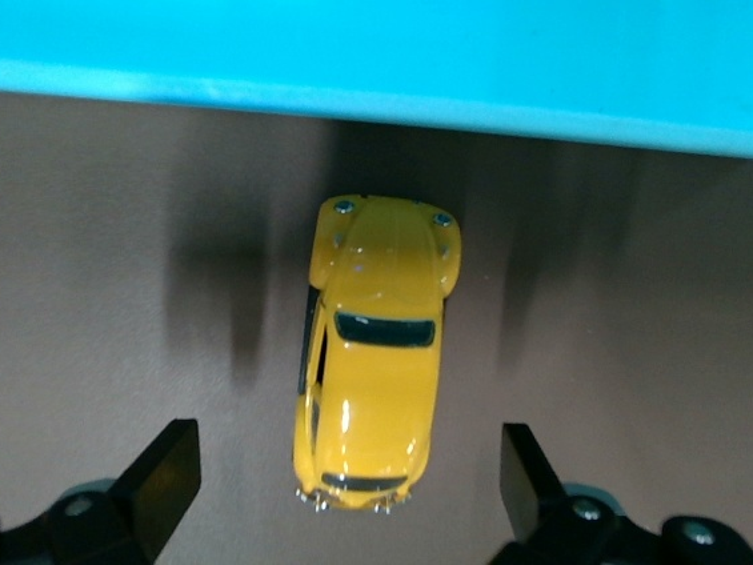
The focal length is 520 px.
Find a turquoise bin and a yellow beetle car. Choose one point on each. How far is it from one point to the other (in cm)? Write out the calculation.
Turquoise bin: at (387, 19), depth ≈ 17.1 cm
Yellow beetle car: at (372, 349), depth ≈ 14.1 cm
Difference across the image ≈ 10.4 cm
Depth difference = 17.1 − 14.1 = 3.0 cm
Total distance = √(difference across the image² + depth difference²) = √(10.4² + 3.0²) = 10.8 cm
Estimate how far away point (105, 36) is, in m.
0.16
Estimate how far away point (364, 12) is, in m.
0.17
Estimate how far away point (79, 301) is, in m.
0.17
